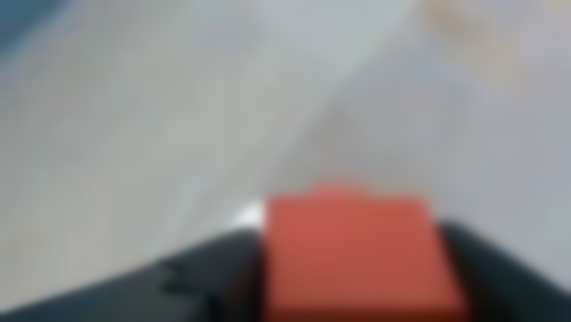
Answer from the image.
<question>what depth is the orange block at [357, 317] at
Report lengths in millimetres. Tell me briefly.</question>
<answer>It's 82 mm away.</answer>
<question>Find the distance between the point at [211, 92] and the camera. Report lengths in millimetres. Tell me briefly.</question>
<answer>Around 217 mm.</answer>
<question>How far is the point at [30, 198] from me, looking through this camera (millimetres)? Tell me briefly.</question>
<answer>203 mm, roughly.</answer>
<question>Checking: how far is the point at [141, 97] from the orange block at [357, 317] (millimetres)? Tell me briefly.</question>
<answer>I'd say 154 mm.</answer>
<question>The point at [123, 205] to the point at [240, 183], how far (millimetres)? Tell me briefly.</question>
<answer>I'd say 41 mm.</answer>
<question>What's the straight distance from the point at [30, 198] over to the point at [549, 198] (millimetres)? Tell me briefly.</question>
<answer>Somewhere around 180 mm.</answer>
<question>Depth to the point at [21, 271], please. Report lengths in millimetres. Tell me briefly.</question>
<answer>Around 195 mm.</answer>
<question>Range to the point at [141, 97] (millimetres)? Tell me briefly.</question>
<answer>Somewhere near 216 mm.</answer>
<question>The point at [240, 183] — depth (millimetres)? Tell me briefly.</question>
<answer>The point at [240, 183] sits about 206 mm away.</answer>
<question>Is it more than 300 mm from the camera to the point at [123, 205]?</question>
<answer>no</answer>
